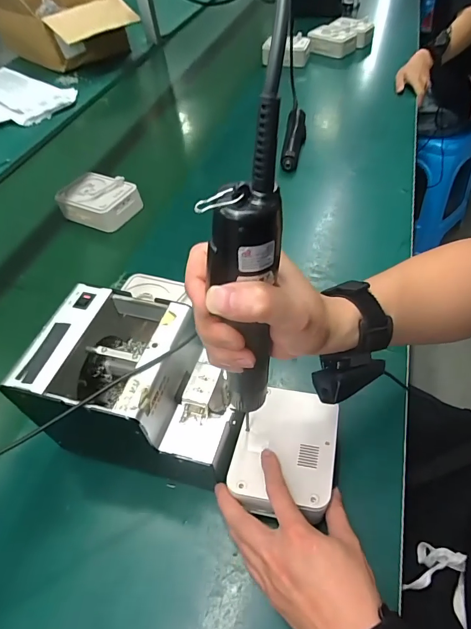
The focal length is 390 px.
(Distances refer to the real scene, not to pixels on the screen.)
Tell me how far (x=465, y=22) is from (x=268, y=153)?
1.247 m

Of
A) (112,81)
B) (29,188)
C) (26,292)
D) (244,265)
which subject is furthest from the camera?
(112,81)

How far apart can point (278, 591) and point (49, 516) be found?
0.257m

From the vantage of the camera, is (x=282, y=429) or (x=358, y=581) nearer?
(x=358, y=581)

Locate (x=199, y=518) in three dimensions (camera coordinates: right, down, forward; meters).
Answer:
(-0.035, 0.213, 0.390)

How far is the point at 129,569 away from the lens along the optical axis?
37.0cm

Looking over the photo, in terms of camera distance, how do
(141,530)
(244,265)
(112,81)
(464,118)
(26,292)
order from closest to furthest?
(244,265), (141,530), (26,292), (112,81), (464,118)

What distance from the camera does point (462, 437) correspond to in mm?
509

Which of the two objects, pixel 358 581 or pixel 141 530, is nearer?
pixel 358 581

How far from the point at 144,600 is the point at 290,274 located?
1.091ft

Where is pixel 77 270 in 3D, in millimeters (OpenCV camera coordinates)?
(-277, -73, 740)

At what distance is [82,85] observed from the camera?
3.887 feet

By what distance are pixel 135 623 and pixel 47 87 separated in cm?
123.8

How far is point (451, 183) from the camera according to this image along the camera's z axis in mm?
1482

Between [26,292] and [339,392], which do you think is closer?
[339,392]

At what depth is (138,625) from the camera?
341mm

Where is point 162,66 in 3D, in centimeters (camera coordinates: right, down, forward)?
(-22.2, -78.8, 135.8)

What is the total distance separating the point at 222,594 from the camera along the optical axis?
344 millimetres

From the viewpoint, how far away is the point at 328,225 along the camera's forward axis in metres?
0.683

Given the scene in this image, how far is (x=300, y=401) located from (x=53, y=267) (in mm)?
523

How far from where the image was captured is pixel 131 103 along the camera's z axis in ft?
3.846

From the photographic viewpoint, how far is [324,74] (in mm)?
1139

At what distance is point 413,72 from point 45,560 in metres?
1.239
